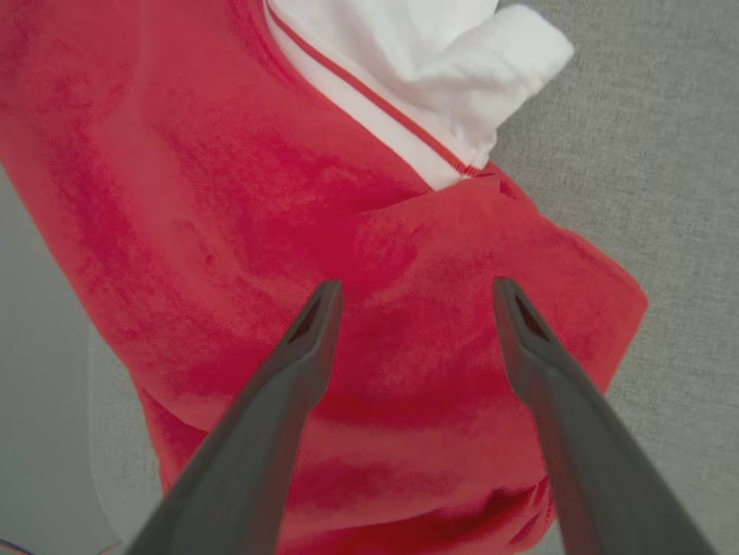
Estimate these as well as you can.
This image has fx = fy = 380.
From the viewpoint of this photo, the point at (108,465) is 17.9 cm away.
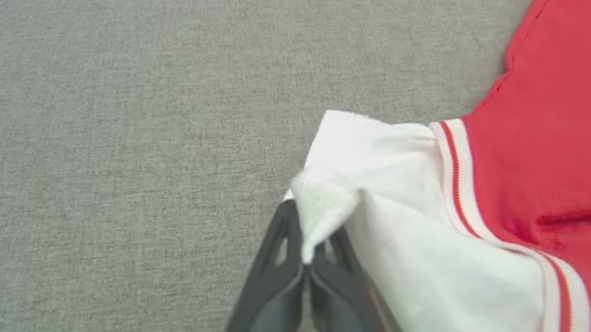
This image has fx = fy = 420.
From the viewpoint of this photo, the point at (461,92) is 21.4 cm away.
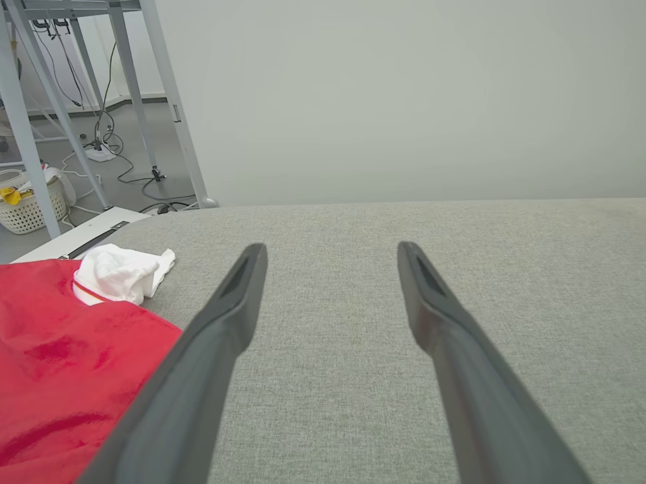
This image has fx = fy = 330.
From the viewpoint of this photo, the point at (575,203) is 42.5 cm away.
